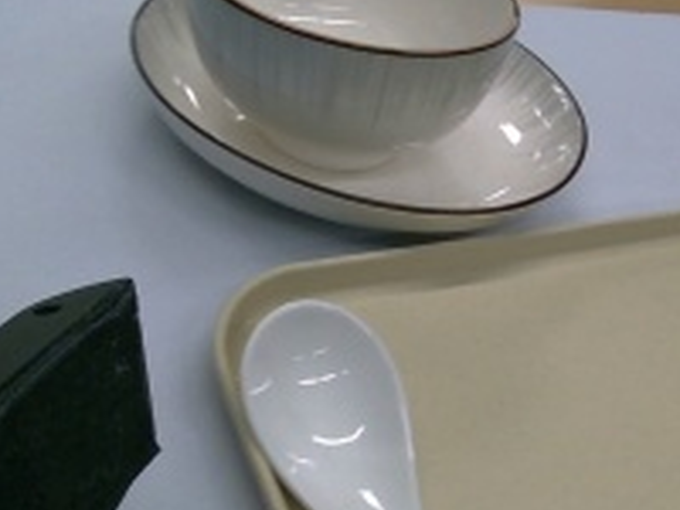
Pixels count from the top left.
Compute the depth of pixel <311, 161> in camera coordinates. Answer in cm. It's 25.9cm away.
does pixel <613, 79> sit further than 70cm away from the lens no
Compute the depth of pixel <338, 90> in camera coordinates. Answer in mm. Somewhere near 224mm.
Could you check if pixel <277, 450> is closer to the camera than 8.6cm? no
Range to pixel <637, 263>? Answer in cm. About 27.9cm from the camera.
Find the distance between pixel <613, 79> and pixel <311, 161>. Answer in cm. Around 24.7cm, point to point.
